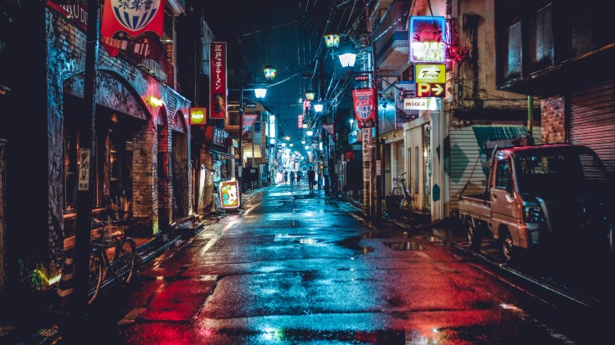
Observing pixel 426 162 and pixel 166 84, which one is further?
pixel 426 162

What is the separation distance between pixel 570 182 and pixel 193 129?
59.3ft

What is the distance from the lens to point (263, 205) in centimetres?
2903

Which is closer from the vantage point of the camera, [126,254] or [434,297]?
[434,297]

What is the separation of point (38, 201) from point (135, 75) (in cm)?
656

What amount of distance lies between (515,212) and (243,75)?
4603cm

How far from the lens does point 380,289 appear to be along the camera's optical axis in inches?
307

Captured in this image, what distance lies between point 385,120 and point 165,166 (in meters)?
15.8

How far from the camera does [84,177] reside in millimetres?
6844

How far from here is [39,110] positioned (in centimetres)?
782

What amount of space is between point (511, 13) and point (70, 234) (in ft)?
45.9

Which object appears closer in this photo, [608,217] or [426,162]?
[608,217]

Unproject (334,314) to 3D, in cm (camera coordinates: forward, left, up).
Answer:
(645, -40, -213)

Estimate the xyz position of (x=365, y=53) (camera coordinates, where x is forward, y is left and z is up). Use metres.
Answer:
(22.33, -3.01, 6.22)

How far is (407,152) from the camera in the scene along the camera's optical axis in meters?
24.0

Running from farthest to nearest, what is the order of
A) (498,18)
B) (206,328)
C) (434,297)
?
(498,18)
(434,297)
(206,328)

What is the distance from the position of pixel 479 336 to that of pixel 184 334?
3.89 meters

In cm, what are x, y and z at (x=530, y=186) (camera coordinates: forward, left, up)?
(928, -484, -30)

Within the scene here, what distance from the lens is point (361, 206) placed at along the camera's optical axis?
26.3 m

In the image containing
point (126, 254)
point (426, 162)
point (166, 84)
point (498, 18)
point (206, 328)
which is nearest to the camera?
point (206, 328)

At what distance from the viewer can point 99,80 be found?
11.0 metres

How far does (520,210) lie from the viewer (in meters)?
8.85

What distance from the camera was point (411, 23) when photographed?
663 inches
